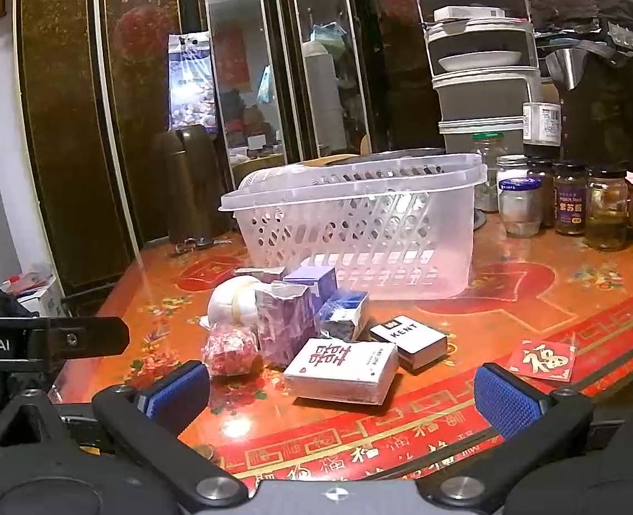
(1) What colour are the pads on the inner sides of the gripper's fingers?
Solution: The pads on the gripper's fingers are blue.
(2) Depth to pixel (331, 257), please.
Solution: 441 mm
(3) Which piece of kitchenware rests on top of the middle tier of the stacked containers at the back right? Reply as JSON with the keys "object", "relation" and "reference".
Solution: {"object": "white dish", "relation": "on", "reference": "stacked containers"}
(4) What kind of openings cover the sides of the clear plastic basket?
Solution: Rows of oval holes
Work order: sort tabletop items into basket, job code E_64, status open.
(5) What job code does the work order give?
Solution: E_64
